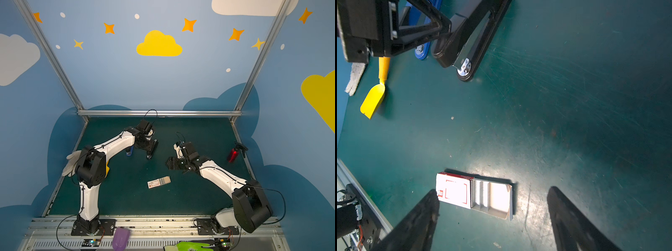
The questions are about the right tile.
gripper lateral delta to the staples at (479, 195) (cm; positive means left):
1.4
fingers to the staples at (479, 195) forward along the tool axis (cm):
7.4
